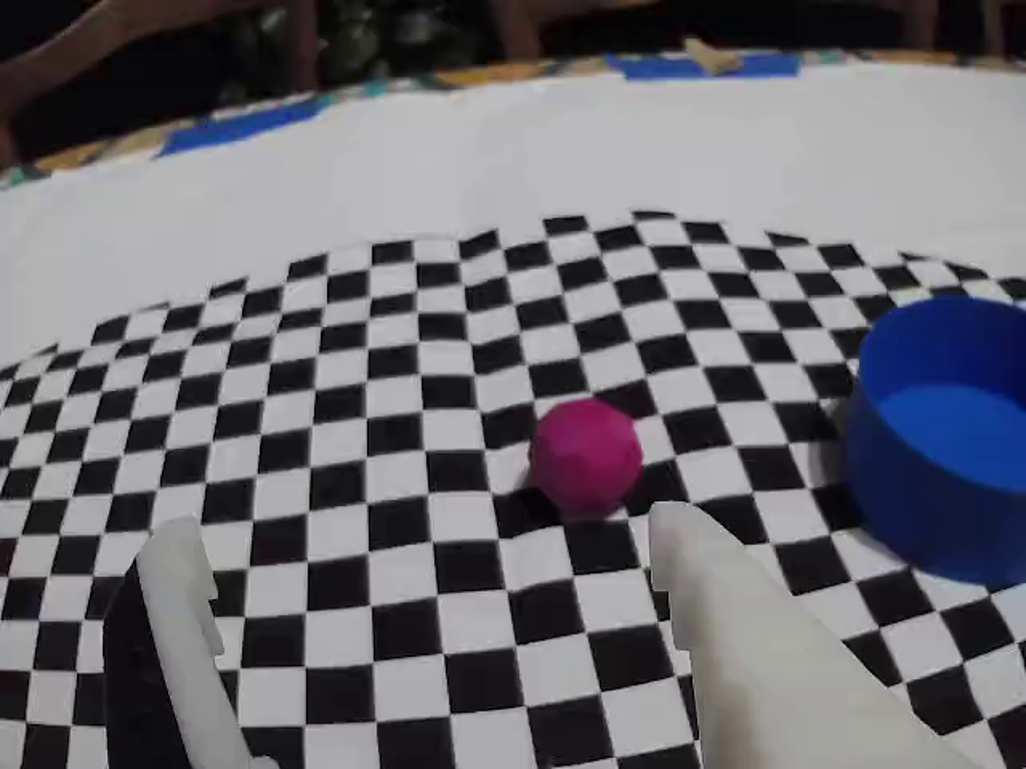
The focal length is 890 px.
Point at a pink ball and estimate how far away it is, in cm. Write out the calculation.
Location: (585, 449)
Edges: (552, 501), (616, 410)
Apparent span = sqrt((616 - 552)^2 + (501 - 410)^2) = 111 px
Real span: about 3.2 cm
Depth = focal length * real span / apparent span = 890 * 3.2 / 111 = 25.7 cm
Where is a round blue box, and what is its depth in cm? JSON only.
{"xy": [927, 377], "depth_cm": 30.7}
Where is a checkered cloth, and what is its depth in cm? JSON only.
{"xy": [340, 409], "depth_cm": 30.8}
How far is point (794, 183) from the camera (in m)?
0.437
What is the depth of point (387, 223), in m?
0.414
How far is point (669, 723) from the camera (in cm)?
21.0
